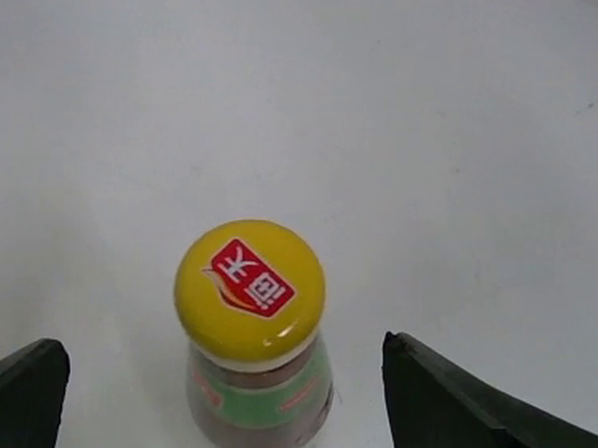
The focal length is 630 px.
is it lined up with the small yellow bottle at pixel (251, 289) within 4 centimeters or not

Yes

